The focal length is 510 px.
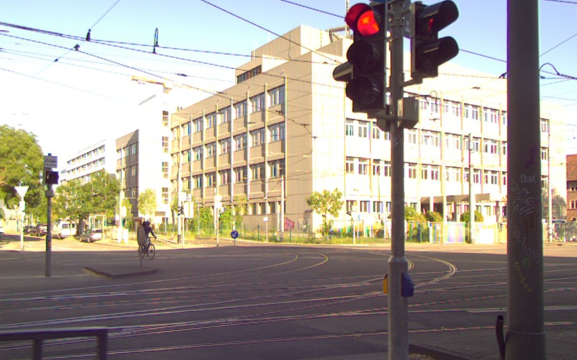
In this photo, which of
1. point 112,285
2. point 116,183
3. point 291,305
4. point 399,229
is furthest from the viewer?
point 116,183

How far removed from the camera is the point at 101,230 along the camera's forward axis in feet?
171

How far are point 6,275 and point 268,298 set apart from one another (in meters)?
8.17

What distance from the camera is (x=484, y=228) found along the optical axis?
52255mm

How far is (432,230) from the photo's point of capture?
166 ft

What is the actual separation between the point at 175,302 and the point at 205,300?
2.09 ft

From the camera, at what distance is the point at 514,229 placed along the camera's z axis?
206 inches

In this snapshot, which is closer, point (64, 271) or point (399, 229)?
point (399, 229)

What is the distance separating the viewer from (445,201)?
7846cm

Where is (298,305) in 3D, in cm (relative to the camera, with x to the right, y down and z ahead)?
(17, 214, 909)

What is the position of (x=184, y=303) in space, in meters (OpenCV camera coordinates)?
(-1.90, 2.17, 9.12)

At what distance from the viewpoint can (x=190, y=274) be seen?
14.6 m

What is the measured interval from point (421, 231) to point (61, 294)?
146 ft

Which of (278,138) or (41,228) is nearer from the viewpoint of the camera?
(278,138)

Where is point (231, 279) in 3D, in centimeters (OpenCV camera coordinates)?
(-148, 252, 1324)

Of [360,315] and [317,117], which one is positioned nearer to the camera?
[360,315]

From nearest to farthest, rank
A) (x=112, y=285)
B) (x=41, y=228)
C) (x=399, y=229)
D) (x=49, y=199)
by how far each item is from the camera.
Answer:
(x=399, y=229) < (x=112, y=285) < (x=49, y=199) < (x=41, y=228)

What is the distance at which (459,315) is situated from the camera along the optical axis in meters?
8.48

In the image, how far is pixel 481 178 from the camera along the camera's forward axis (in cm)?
8416

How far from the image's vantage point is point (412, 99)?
449 cm

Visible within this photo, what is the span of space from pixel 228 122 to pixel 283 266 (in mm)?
61733

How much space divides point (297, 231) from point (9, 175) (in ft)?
111

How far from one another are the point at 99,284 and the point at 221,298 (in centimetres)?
394
